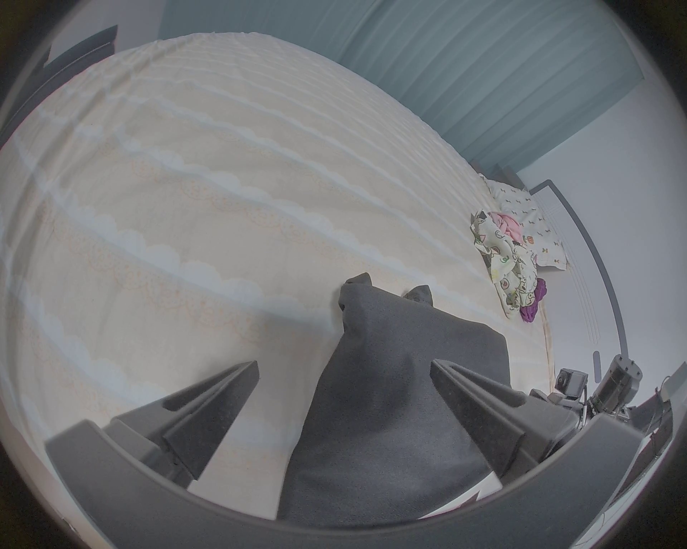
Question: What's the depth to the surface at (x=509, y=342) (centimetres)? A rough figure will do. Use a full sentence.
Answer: The camera is separated from the surface at (x=509, y=342) by 30 cm.

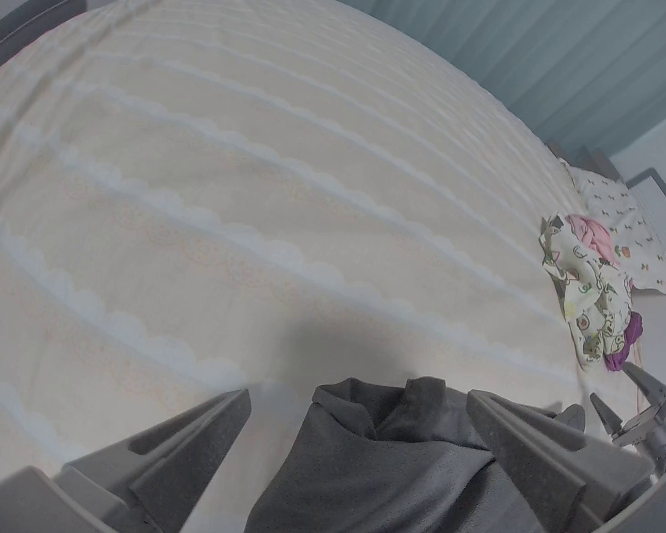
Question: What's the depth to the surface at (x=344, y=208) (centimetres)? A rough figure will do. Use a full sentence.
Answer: The camera is separated from the surface at (x=344, y=208) by 18 cm.

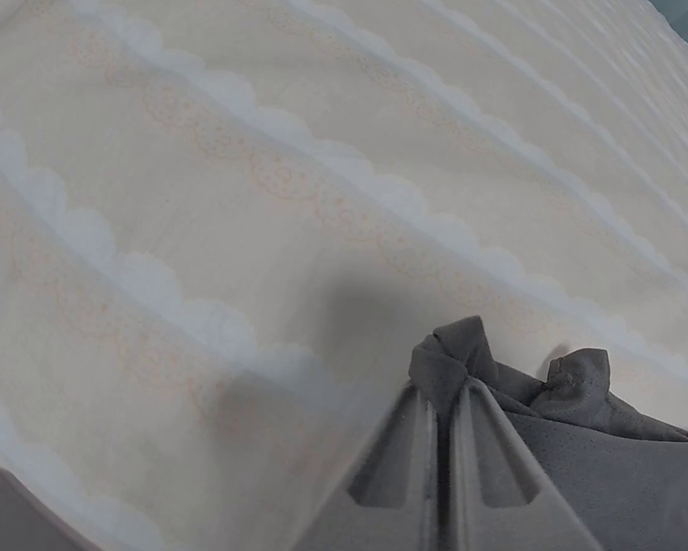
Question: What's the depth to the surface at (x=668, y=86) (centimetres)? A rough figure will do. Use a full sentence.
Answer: The camera is separated from the surface at (x=668, y=86) by 26 cm.

